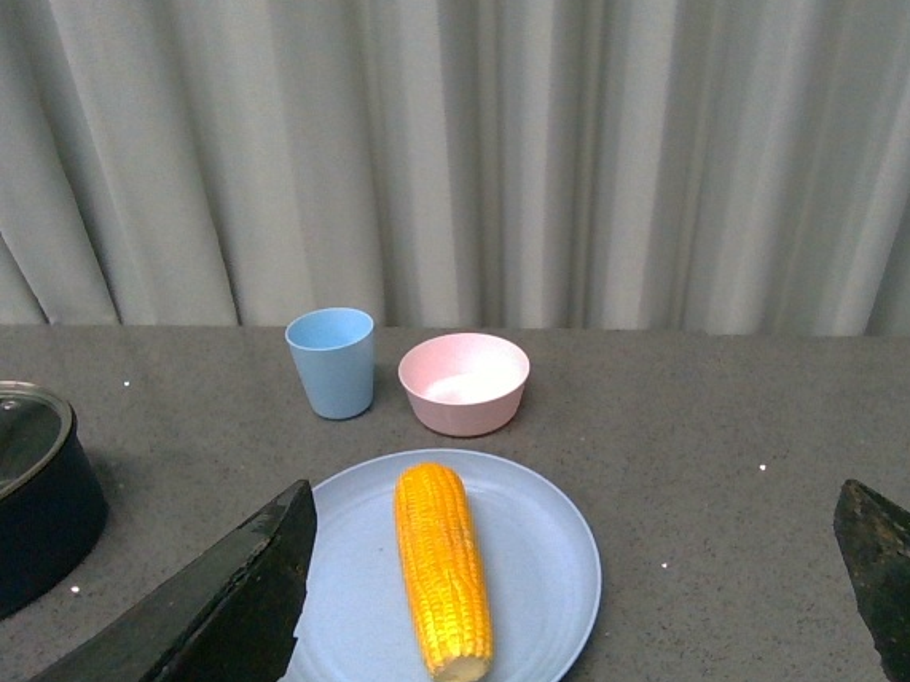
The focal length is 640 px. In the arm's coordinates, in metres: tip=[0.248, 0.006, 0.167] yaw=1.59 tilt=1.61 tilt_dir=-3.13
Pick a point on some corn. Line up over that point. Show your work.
Corn: pixel (440, 569)
Where the gripper would land: below the image
Offset right in the image ≈ -0.053 m
Offset up in the image ≈ 0.196 m
Image right, in the arm's axes = (cos(yaw), sin(yaw)) = (cos(1.59), sin(1.59)) = (-0.019, 1.000)
Image up, in the arm's axes = (-sin(yaw), cos(yaw)) = (-1.000, -0.019)
Move = offset right * image right + offset up * image up = -0.053 * (-0.019, 1.000) + 0.196 * (-1.000, -0.019) = (-0.195, -0.057) m
New position = tip + move = (0.248, 0.006) + (-0.195, -0.057) = (0.053, -0.051) m
Distance to move = sqrt((-0.195)^2 + (-0.057)^2) = 0.203 m
Lined up before the move (within 0.02 m)? 0.203 >= 0.02, so no
